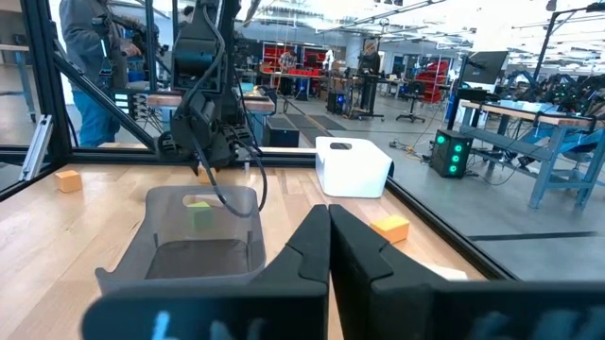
> what sideways move puts the gripper in line with the orange block located at column 391, row 227?
Right 13.1 centimetres
> What forward distance along the gripper's axis separates the fingertips from the orange block located at column 391, row 227?
Approx. 31.8 centimetres
> Using the camera on the wrist, should the hand be nudged up or down to point right at the orange block located at column 391, row 227?
Down
